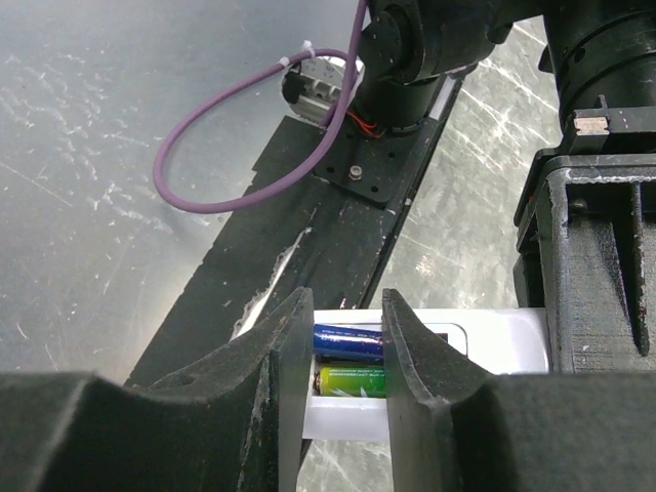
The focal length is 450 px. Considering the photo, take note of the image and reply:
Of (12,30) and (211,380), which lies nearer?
(211,380)

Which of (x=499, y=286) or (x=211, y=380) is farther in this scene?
(x=499, y=286)

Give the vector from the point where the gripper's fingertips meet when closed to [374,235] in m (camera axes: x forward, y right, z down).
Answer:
(0.211, 0.032, -0.027)

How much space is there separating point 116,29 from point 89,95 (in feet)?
0.27

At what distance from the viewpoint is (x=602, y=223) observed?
0.13 m

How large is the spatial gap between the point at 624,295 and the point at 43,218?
0.37 meters

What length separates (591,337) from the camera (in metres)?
0.12

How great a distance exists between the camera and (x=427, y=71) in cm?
29.7

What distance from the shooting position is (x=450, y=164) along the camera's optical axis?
1.314 ft

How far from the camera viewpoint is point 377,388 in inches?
5.50

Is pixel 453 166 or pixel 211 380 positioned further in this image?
pixel 453 166

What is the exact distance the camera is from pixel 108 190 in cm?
35.4

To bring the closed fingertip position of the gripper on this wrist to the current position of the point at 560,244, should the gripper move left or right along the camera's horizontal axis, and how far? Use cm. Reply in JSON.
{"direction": "right", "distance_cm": 6.1}

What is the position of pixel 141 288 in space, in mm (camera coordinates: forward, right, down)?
(323, -130, 30)

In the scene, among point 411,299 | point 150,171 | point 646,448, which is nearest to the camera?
point 646,448

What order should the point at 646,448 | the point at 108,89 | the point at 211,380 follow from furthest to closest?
the point at 108,89, the point at 211,380, the point at 646,448

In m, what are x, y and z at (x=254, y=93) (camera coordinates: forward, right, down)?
(0.407, -0.066, -0.137)

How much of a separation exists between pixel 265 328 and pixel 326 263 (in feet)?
0.77

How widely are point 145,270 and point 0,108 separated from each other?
19.3cm

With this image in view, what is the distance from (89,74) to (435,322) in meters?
0.39

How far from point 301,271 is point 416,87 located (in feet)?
0.55

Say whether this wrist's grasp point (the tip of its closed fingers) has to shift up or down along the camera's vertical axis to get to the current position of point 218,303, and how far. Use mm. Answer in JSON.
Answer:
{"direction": "down", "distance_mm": 23}

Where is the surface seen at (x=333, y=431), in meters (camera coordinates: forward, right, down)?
(0.140, 0.002, 0.058)

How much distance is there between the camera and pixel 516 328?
141 mm

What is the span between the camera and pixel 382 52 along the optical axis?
304 millimetres

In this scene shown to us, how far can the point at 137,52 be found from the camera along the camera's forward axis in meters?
0.42

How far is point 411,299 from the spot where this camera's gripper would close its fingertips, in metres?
0.20
